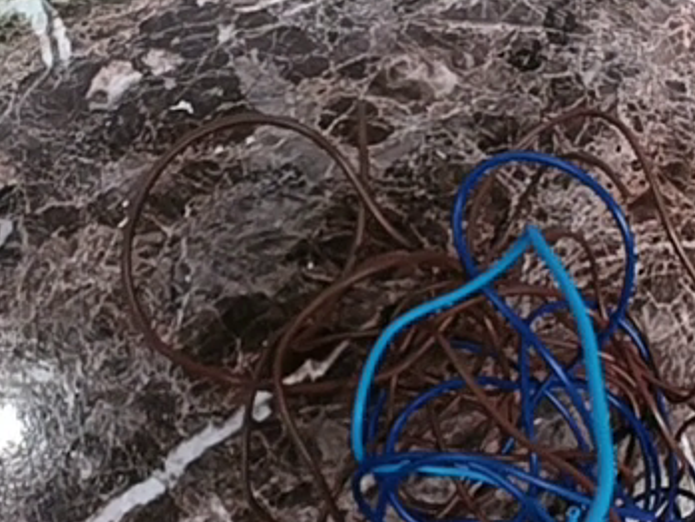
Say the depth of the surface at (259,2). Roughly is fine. 190 millimetres.
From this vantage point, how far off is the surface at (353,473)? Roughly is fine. 164 millimetres.
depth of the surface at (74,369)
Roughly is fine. 167 millimetres.
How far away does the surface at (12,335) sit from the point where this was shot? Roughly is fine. 167 millimetres.
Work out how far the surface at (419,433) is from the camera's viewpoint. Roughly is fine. 171 millimetres.
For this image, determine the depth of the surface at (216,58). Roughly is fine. 186 millimetres.
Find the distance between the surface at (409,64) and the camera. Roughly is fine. 191 millimetres.
